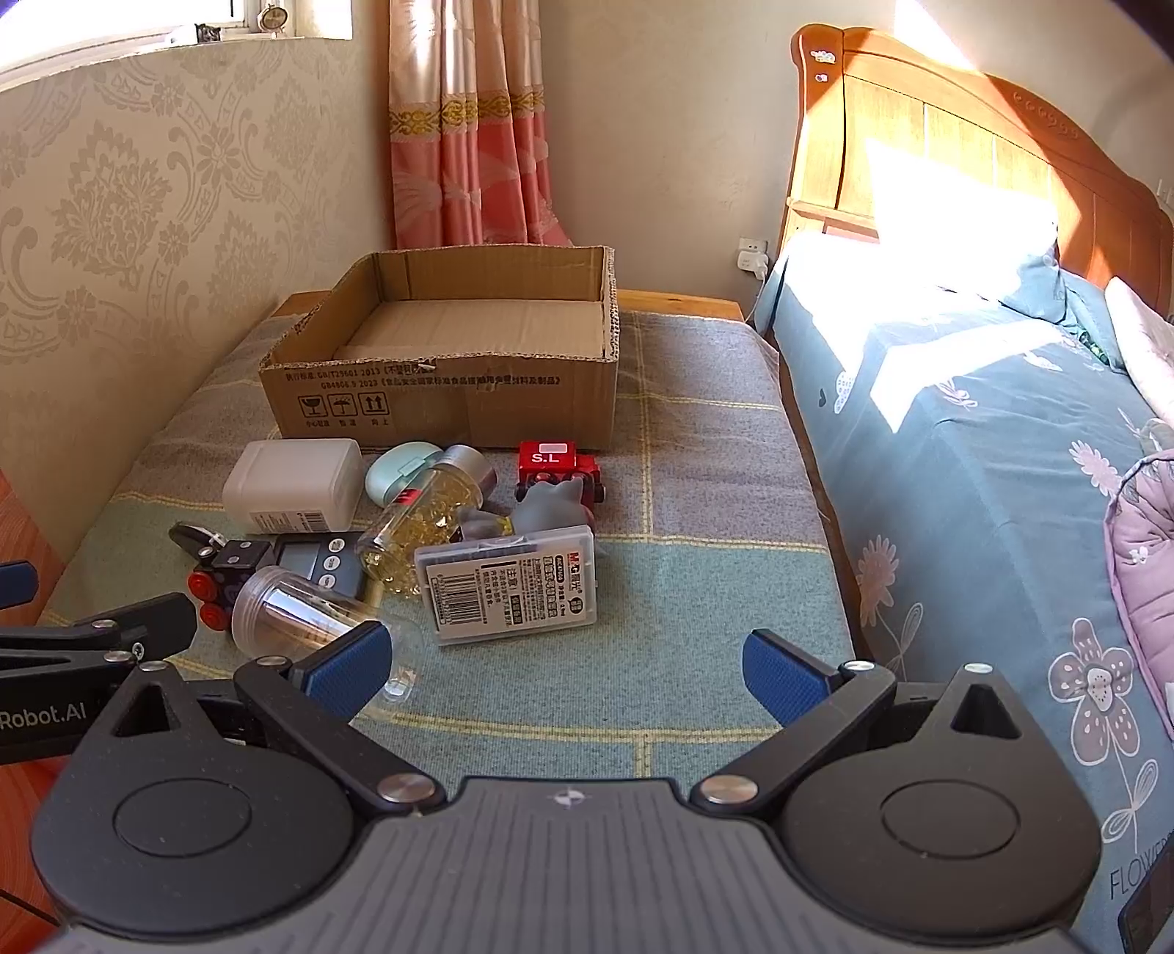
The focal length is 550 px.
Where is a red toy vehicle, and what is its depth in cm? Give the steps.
Position in the image: (544, 461)
Opposite edges: (519, 472), (600, 477)
Apparent size = √((600 − 519)² + (477 − 472)²) = 81 px
Real size ≈ 5.0 cm
Distance = focal length × real size ÷ apparent size = 550 × 5.0 ÷ 81 = 34.0 cm
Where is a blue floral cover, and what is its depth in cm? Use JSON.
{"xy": [972, 439], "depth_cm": 60.0}
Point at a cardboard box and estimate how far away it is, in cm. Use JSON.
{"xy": [523, 359], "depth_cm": 33.1}
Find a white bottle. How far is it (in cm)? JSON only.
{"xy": [283, 485], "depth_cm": 30.8}
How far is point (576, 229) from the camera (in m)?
1.445
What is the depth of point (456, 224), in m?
0.941
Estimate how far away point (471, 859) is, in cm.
4.5
